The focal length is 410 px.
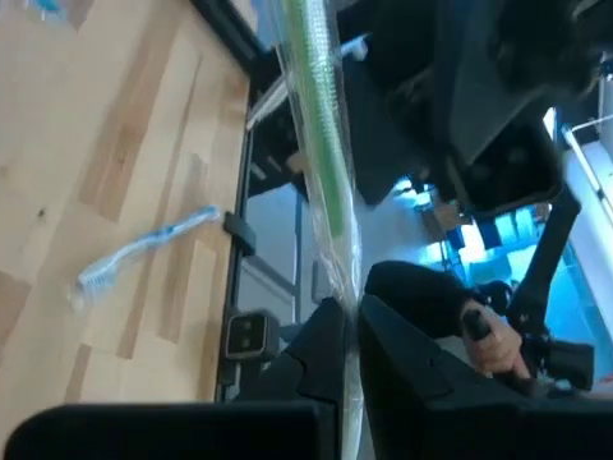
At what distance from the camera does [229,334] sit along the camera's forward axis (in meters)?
0.406

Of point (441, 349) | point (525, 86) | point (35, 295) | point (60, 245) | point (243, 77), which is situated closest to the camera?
point (441, 349)

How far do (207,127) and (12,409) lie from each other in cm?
35.4

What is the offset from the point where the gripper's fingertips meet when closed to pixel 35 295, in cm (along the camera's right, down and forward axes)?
(-18.7, 2.2, 15.8)

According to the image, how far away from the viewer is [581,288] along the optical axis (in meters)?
4.170

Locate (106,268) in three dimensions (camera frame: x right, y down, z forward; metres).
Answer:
(-0.152, 0.030, 0.315)

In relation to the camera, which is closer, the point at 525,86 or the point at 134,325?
the point at 525,86

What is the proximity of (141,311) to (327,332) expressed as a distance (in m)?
0.295

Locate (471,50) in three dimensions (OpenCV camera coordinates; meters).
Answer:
(0.048, -0.052, 0.119)

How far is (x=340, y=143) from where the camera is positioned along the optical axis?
0.315 feet

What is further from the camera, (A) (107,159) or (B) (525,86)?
(A) (107,159)

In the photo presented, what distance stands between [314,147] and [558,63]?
99 mm

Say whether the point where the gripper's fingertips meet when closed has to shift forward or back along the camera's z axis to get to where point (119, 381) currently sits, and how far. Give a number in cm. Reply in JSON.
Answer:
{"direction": "forward", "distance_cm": 19.2}

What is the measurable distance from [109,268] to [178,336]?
0.087m

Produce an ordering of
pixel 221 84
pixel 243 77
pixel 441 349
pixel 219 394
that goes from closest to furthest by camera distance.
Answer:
pixel 441 349 < pixel 219 394 < pixel 221 84 < pixel 243 77

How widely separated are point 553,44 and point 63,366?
0.313m

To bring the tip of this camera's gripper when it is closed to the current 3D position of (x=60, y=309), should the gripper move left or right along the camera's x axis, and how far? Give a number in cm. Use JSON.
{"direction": "left", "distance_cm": 17.7}

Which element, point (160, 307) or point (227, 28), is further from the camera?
point (227, 28)

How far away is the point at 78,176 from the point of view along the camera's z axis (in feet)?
1.058

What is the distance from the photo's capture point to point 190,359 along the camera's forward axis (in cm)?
36.8

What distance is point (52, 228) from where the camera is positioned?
29.2 centimetres

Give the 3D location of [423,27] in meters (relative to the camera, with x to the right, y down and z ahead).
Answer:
(0.048, -0.082, 0.167)

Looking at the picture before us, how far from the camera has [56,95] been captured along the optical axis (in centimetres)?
32.6

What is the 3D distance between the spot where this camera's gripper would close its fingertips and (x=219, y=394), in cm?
32.1

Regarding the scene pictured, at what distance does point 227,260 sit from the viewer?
45.9cm

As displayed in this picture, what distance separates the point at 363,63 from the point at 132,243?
9.92 inches

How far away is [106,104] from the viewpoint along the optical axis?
1.215 feet
